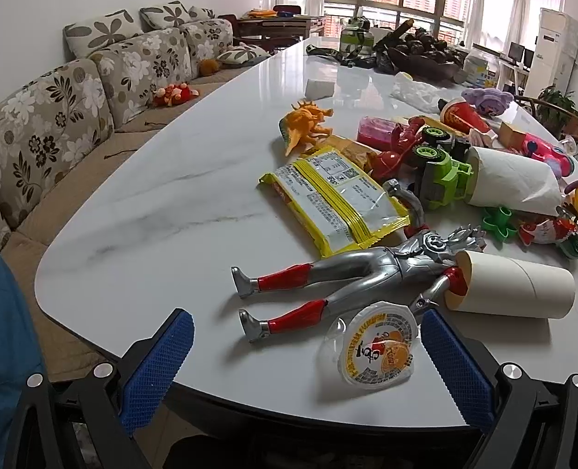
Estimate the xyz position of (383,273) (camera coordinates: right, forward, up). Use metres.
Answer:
(0.054, 0.155, -0.022)

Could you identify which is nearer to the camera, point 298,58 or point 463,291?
point 463,291

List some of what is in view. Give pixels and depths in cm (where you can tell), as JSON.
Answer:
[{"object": "bare cardboard tube", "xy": [514, 284], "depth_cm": 13.3}, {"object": "floral sofa", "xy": [43, 132]}, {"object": "yellow snack wrapper", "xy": [334, 202], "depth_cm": 21.0}, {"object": "crumpled plastic bag", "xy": [418, 93], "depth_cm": 42.2}, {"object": "white marble table", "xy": [145, 192], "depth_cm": 23.8}, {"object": "empty jelly cup", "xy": [376, 347], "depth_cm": 12.7}]

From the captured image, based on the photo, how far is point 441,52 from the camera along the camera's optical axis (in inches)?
20.66

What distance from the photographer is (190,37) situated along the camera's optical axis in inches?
61.61

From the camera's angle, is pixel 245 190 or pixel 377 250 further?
pixel 245 190

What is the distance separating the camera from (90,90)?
3.074ft

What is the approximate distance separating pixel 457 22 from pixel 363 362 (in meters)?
4.925

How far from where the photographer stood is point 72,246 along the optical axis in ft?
0.628

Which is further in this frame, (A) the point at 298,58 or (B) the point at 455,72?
(A) the point at 298,58

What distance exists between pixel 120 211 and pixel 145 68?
152.0 centimetres

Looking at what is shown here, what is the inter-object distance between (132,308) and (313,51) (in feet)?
2.694

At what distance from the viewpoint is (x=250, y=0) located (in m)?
2.547

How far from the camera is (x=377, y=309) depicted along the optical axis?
126 millimetres

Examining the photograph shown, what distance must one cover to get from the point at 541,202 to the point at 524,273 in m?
0.118

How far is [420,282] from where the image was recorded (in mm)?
165

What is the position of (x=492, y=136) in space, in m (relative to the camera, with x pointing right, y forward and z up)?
(0.295, 0.322, 0.147)

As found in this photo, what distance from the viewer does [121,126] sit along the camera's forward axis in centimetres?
120.2
